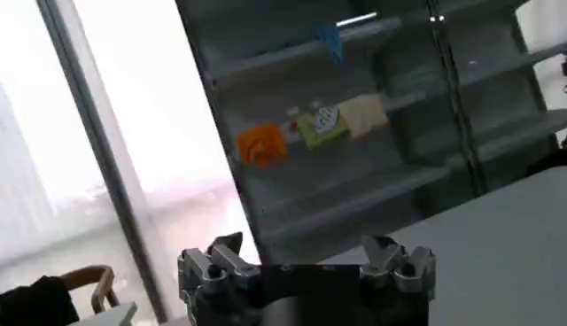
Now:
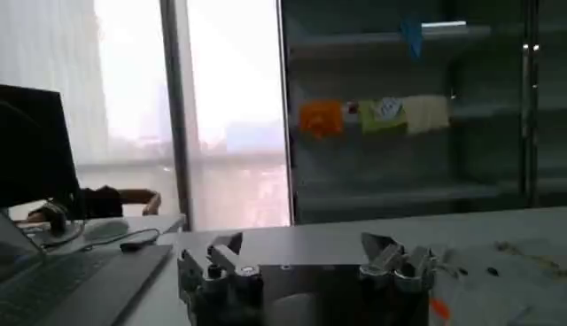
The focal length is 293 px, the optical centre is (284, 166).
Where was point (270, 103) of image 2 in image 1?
[208, 135]
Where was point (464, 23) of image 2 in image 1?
[375, 15]
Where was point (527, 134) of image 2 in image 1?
[458, 109]
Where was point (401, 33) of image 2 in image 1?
[320, 41]
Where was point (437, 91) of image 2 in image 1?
[368, 85]
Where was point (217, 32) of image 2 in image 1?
[131, 75]
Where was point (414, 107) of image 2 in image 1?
[351, 112]
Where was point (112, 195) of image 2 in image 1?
[55, 285]
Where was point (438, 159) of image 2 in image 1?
[386, 150]
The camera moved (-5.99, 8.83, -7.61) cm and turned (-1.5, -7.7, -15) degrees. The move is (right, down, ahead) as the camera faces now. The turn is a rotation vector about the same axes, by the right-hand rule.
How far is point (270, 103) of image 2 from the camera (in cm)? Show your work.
Match in image 1: (208, 135)
Lens distortion: small
With the camera's turn undone = (208, 135) rotated by (1.5, 7.7, 15) degrees = (259, 115)
Shift in y = 115 − 103 = 12 px
Pixels from centre = 115 − 166 = -51 px
Depth = (focal length × move down − pixels from centre × move ahead) / shift = (293 × 8.83 − (-51) × (-7.61)) / 12 = (2587.19 − 388.11) / 12 = 2199.08 / 12 = 183.3 cm
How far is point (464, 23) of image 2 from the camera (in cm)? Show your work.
Match in image 1: (375, 15)
Lens distortion: small
With the camera's turn undone = (375, 15) rotated by (1.5, 7.7, 15) degrees = (462, 32)
Shift in y = 32 − 23 = 9 px, too small to triangulate
Depth ≈ 143.6 cm
